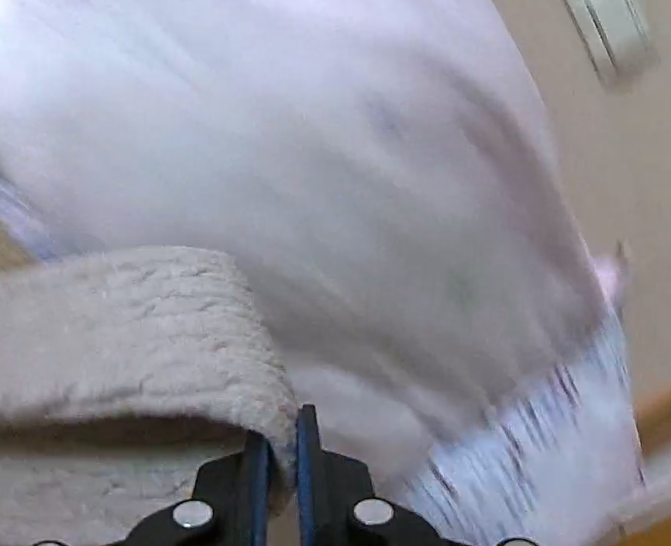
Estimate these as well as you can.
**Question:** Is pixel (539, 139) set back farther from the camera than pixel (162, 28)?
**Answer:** yes

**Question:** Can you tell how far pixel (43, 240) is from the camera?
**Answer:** 28 cm

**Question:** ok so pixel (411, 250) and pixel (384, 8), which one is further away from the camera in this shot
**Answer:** pixel (411, 250)

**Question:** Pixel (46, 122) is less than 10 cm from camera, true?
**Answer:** no

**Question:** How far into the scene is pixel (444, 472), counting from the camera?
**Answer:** 44 cm

